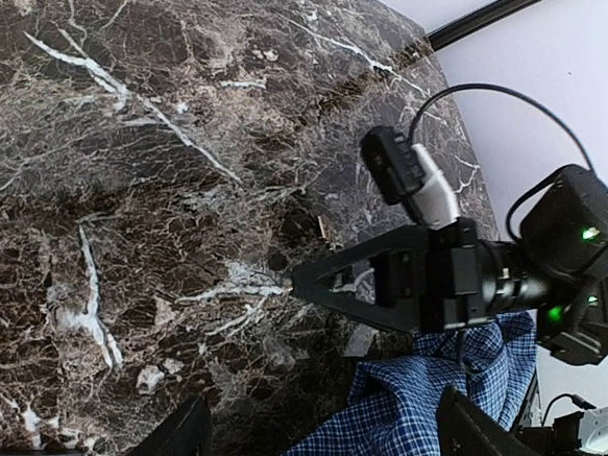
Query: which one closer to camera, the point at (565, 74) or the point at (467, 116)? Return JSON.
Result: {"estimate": "point at (565, 74)"}
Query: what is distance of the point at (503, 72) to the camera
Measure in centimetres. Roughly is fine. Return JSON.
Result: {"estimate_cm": 57}
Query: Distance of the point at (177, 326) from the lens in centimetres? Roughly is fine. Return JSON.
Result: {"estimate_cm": 18}
